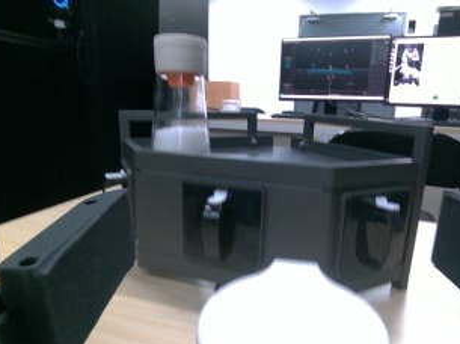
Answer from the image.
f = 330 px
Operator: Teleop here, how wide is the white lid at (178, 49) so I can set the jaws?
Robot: 42 millimeters
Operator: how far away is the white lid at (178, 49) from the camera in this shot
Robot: 265 millimeters
